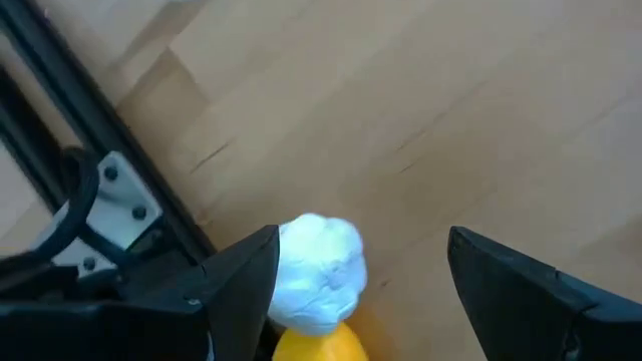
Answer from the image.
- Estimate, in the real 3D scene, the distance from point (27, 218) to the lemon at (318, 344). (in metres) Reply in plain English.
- Looks like 0.252 meters.
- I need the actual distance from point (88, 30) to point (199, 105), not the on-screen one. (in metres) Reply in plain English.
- Best guess: 0.100 meters.
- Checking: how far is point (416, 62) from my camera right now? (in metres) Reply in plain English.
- Approximately 0.175 meters.
